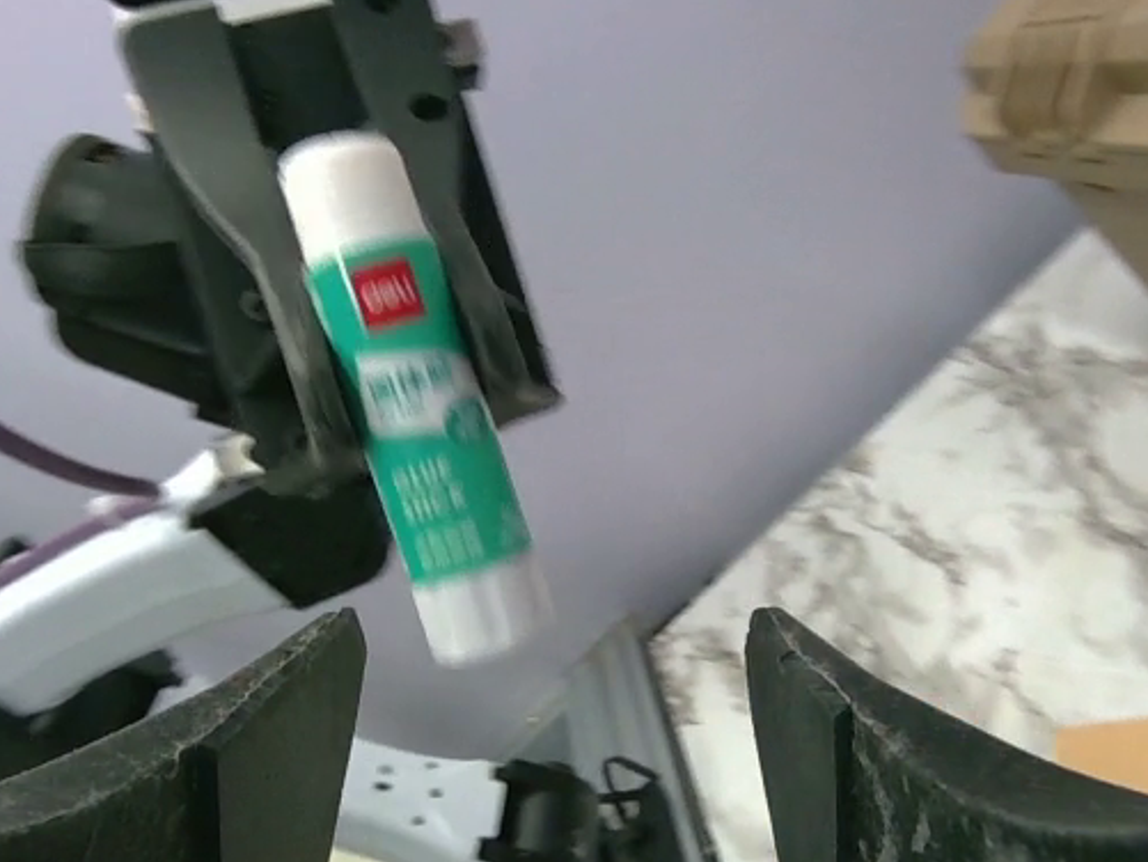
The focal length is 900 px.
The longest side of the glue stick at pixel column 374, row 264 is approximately 7.5 centimeters.
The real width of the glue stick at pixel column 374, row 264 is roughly 1.7 centimeters.
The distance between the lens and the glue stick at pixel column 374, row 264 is 12.1 centimeters.
